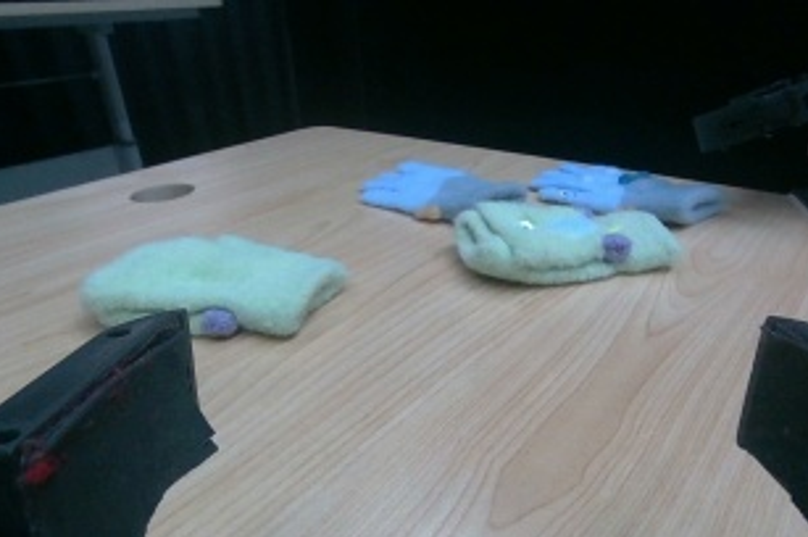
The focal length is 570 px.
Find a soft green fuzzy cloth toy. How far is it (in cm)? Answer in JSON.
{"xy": [532, 243], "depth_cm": 28.7}
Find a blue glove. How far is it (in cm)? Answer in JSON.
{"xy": [596, 188], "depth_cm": 40.0}
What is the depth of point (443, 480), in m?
0.182
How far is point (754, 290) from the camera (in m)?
0.285
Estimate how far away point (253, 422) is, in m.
0.210
